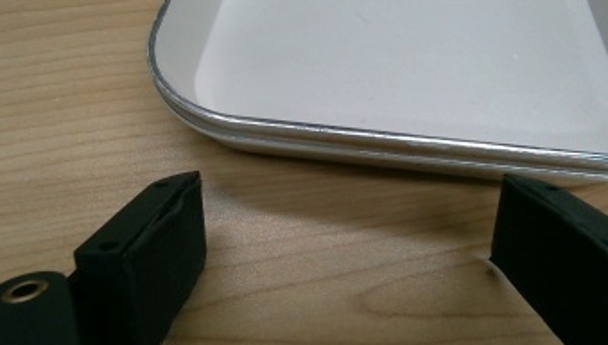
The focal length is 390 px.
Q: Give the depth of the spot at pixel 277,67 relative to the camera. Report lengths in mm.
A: The spot at pixel 277,67 appears at a camera distance of 130mm.
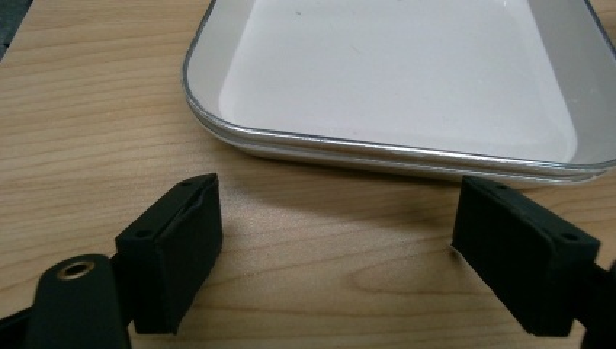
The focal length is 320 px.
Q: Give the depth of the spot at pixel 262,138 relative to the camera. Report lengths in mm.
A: The spot at pixel 262,138 appears at a camera distance of 100mm.
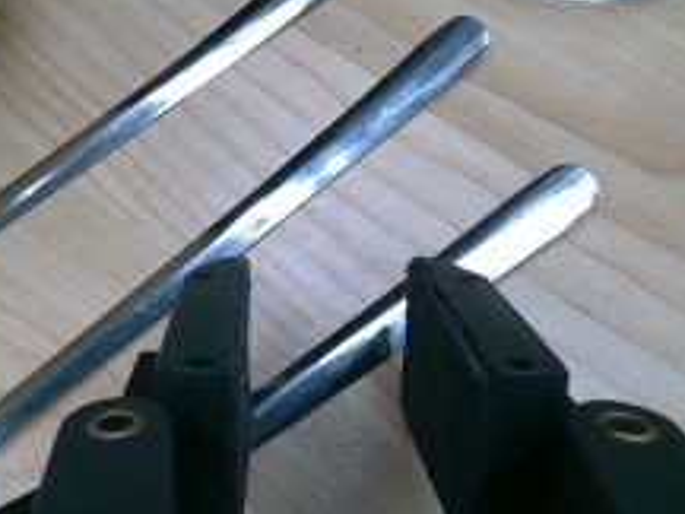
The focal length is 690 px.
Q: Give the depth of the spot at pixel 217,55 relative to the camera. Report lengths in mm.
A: The spot at pixel 217,55 appears at a camera distance of 141mm.
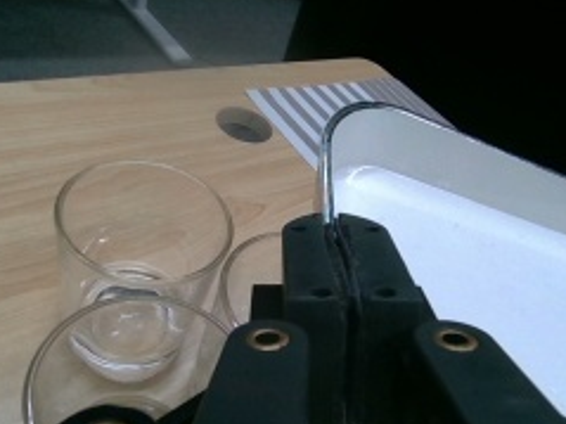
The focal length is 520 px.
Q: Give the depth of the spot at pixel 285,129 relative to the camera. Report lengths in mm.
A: The spot at pixel 285,129 appears at a camera distance of 458mm.
